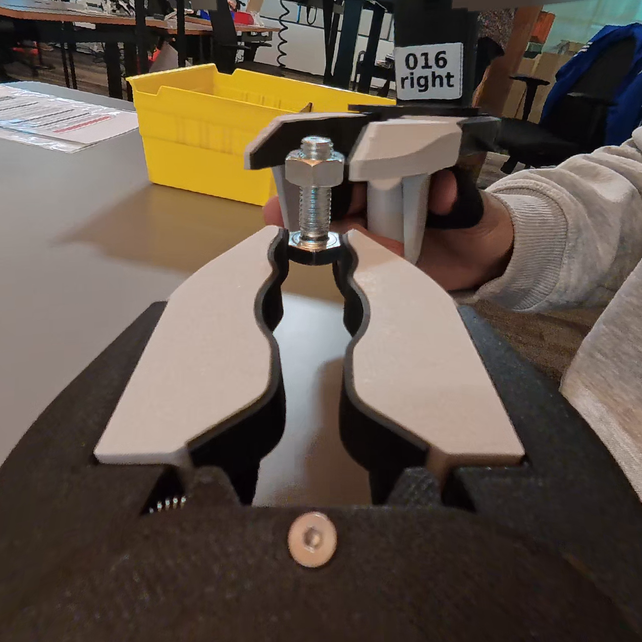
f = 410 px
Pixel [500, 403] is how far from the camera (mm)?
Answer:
It's about 74 mm away.
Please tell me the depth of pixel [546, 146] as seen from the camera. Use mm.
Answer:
About 1896 mm from the camera.
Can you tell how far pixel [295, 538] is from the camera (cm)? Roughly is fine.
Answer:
The camera is 6 cm from pixel [295, 538].
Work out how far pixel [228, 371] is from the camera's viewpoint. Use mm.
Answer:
About 80 mm from the camera.
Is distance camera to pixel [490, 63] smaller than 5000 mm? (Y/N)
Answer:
Y
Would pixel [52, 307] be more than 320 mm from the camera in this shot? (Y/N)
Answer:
N
